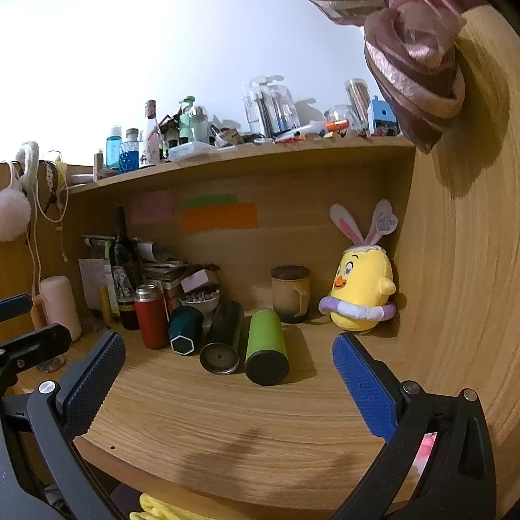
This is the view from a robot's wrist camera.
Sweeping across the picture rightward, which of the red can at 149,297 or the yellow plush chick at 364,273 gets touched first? the red can
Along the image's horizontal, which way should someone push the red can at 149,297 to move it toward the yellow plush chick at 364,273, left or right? right
